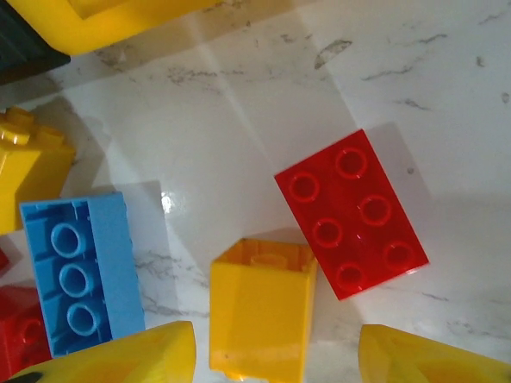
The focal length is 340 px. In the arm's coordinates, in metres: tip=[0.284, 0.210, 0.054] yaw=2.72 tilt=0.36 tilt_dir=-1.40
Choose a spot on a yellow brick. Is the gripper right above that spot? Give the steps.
Yellow brick: at (264, 310)
Going straight down, the gripper lands at: (286, 321)
Gap right in the image ≈ -0.007 m
Gap up in the image ≈ 0.003 m
Image right, in the arm's axes = (cos(yaw), sin(yaw)) = (cos(2.72), sin(2.72)) = (-0.912, 0.409)
Image up, in the arm's axes = (-sin(yaw), cos(yaw)) = (-0.409, -0.912)
Move = gap right × image right + gap up × image up = -0.007 × (-0.912, 0.409) + 0.003 × (-0.409, -0.912) = (0.005, -0.006) m
Target = tip + move = (0.284, 0.210) + (0.005, -0.006) = (0.289, 0.204) m
Length of the move = √(0.005² + (-0.006)²) = 0.008 m
Lined up (within 0.02 m)? 0.008 < 0.02, so yes
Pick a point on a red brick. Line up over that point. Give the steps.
Red brick: at (351, 227)
Going straight down, the gripper lands at: (286, 321)
Gap right in the image ≈ 0.019 m
Gap up in the image ≈ 0.028 m
Image right, in the arm's axes = (cos(yaw), sin(yaw)) = (cos(2.72), sin(2.72)) = (-0.912, 0.409)
Image up, in the arm's axes = (-sin(yaw), cos(yaw)) = (-0.409, -0.912)
Move = gap right × image right + gap up × image up = 0.019 × (-0.912, 0.409) + 0.028 × (-0.409, -0.912) = (-0.029, -0.018) m
Target = tip + move = (0.284, 0.210) + (-0.029, -0.018) = (0.255, 0.192) m
Length of the move = √((-0.029)² + (-0.018)²) = 0.034 m
Lined up before moving (within 0.02 m)? 0.034 ≥ 0.02, so no
